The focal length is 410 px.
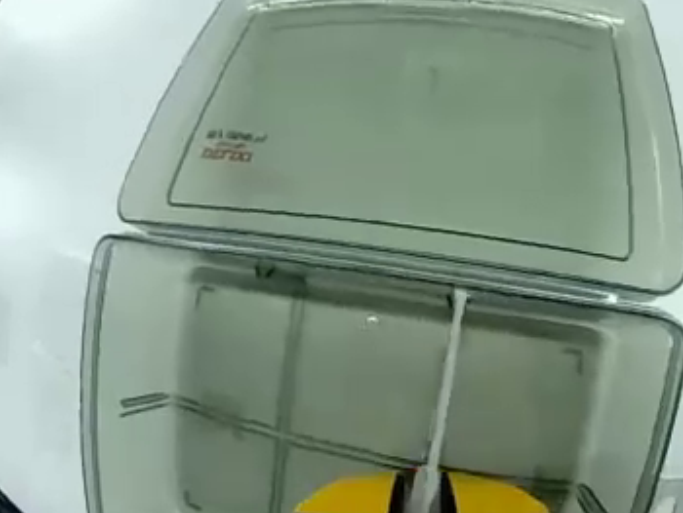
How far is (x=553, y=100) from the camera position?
0.357ft

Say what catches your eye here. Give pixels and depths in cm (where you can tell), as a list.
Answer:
- divider [443,396]
- open box [141,402]: 13.3 cm

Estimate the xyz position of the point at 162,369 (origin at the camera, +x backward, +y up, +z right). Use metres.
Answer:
(-0.144, -0.042, -0.071)

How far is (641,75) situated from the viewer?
0.317 ft

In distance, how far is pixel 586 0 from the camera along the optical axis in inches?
4.28

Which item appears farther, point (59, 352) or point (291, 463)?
point (59, 352)

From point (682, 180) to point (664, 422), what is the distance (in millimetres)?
65

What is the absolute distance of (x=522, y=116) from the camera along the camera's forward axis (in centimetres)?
11.1

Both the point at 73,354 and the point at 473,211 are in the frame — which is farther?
the point at 73,354

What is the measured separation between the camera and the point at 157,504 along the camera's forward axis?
13.3 cm

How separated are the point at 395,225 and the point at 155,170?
82 millimetres

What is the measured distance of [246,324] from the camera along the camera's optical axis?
0.474 feet

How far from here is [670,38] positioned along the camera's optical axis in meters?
0.115

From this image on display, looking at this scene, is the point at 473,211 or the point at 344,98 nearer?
the point at 473,211

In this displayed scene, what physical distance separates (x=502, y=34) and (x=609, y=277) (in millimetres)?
91

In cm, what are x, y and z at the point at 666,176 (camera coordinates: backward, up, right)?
(-8.5, 2.4, 8.7)

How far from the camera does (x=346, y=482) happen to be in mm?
92

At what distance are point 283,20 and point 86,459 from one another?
0.174 meters
